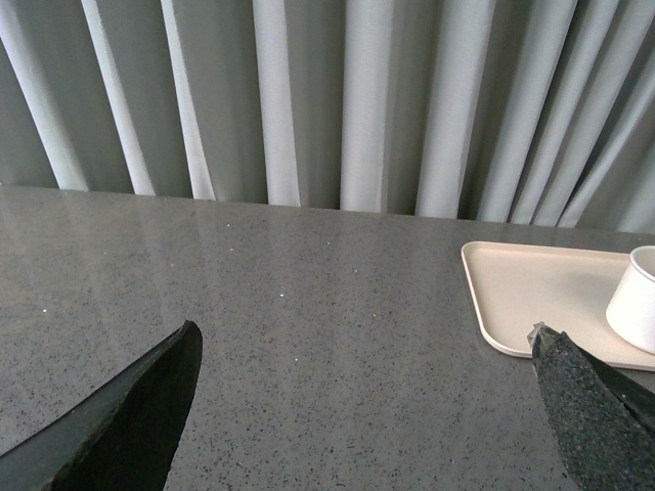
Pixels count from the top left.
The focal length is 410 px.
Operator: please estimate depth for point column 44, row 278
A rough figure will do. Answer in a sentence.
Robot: In this image, the depth of point column 44, row 278 is roughly 52 centimetres.
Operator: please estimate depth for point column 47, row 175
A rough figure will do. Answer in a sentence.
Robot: In this image, the depth of point column 47, row 175 is roughly 77 centimetres.
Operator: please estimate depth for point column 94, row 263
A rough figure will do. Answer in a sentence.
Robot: In this image, the depth of point column 94, row 263 is roughly 55 centimetres.
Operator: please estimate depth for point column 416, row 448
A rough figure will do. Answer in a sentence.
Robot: In this image, the depth of point column 416, row 448 is roughly 33 centimetres.
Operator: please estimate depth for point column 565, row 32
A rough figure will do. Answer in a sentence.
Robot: In this image, the depth of point column 565, row 32 is roughly 49 centimetres.
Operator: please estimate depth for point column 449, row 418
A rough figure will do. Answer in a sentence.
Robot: In this image, the depth of point column 449, row 418 is roughly 35 centimetres.
